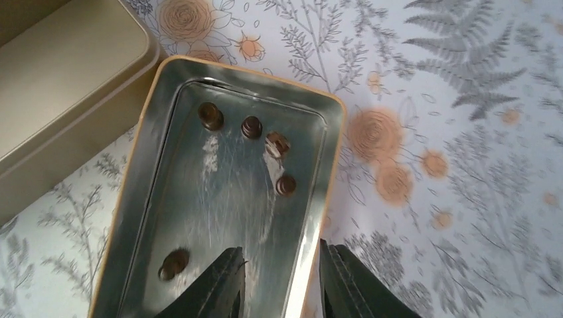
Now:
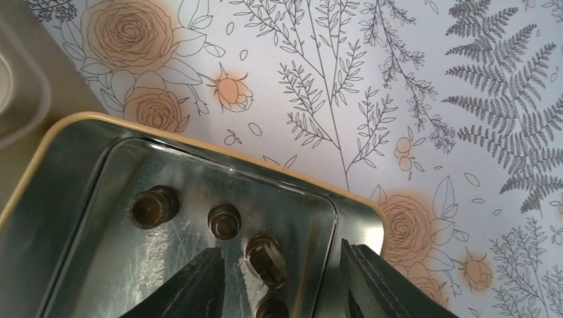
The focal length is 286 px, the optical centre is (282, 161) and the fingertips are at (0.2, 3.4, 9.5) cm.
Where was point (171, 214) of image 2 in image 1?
[219, 125]
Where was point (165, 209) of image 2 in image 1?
[216, 119]
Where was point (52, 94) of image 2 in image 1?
[159, 48]
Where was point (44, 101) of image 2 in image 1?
[157, 51]
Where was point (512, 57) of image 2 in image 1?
[460, 4]
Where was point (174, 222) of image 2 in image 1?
[221, 132]
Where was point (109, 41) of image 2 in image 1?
[172, 23]
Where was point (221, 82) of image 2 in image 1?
[243, 43]
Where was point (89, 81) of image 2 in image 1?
[165, 49]
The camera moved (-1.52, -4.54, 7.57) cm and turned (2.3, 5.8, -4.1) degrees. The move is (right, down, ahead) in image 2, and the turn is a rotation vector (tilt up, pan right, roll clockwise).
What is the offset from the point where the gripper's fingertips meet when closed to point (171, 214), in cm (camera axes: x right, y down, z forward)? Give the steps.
In image 1: (219, 125)
Lens distortion: small
With the camera's turn undone = (219, 125) rotated by (-2.3, -5.8, 4.1) degrees = (191, 130)
Parallax in y = 130 - 214 = -84 px
Pixels from centre = 130 - 161 = -31 px
Depth = (focal length * move down - pixels from centre * move ahead) / parallax = (286 * (-4.54) - (-31) * 7.57) / (-84) = (-1298.44 - (-234.67)) / (-84) = -1063.77 / (-84) = 12.7 cm
Right of the camera = (x - centre x) * depth / focal length = (171 - 282) * 12.7 / 286 = -4.9 cm
Down from the camera = (y - centre y) * depth / focal length = (214 - 161) * 12.7 / 286 = 2.4 cm
From the fingertips = (right, down, depth) - fingertips = (-4.9, 2.4, 12.7) - (0.2, 3.4, 9.5) = (-5.1, -1.0, 3.2) cm
Between the fingers? no
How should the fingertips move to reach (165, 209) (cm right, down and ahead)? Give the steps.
In image 1: (216, 119)
Lens distortion: small
With the camera's turn undone = (216, 119) rotated by (-2.3, -5.8, 4.1) degrees = (188, 124)
Parallax in y = 124 - 209 = -85 px
Pixels from centre = 124 - 161 = -37 px
Depth = (focal length * move down - pixels from centre * move ahead) / parallax = (286 * (-4.54) - (-37) * 7.57) / (-85) = (-1298.44 - (-280.09)) / (-85) = -1018.35 / (-85) = 12.0 cm
Right of the camera = (x - centre x) * depth / focal length = (165 - 282) * 12.0 / 286 = -4.9 cm
Down from the camera = (y - centre y) * depth / focal length = (209 - 161) * 12.0 / 286 = 2.0 cm
From the fingertips = (right, down, depth) - fingertips = (-4.9, 2.0, 12.0) - (0.2, 3.4, 9.5) = (-5.1, -1.4, 2.5) cm
Between the fingers? no
